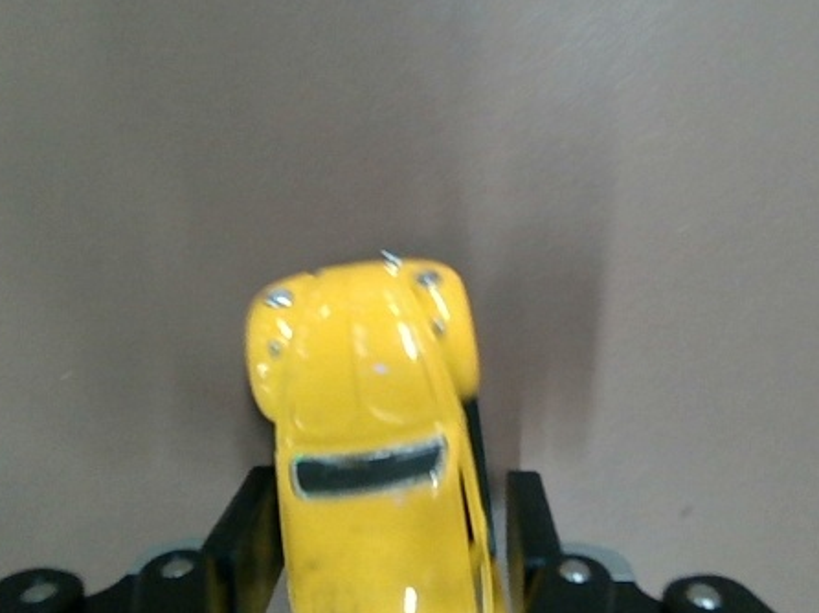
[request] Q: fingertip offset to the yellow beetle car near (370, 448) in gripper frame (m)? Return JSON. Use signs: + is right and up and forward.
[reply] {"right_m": -0.004, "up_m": 0.027, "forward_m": -0.030}
